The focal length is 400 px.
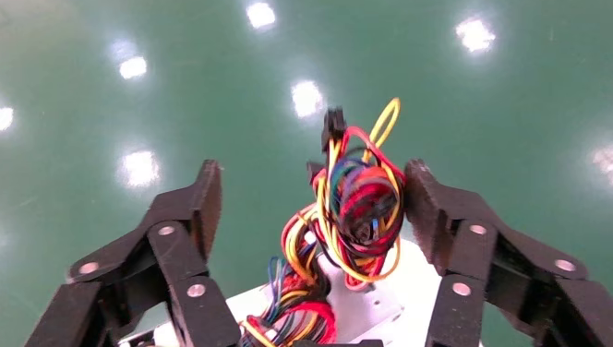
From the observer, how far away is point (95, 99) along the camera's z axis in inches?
15.12

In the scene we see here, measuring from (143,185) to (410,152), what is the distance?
21.2 cm

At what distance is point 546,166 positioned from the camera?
293 mm

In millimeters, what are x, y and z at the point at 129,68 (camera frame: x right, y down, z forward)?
(-183, -108, 402)

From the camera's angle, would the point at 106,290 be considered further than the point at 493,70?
No

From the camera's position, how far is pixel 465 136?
0.313 m

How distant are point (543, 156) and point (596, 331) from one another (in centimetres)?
24.8

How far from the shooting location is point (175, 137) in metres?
0.343

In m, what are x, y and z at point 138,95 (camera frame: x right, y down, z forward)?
(-0.164, -0.076, 0.379)

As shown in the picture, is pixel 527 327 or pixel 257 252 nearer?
pixel 527 327

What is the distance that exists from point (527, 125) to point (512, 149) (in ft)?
0.087

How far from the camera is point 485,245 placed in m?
0.102

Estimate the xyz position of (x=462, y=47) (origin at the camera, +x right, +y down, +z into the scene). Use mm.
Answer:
(140, -113, 364)

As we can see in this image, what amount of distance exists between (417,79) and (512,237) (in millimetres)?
263

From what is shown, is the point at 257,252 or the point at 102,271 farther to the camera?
the point at 257,252

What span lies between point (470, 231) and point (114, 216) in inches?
10.96

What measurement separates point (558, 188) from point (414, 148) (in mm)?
99

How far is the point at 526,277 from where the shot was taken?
3.97 inches

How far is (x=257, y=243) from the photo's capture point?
0.931ft

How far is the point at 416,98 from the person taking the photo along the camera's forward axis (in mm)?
338

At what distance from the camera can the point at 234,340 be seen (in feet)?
0.243
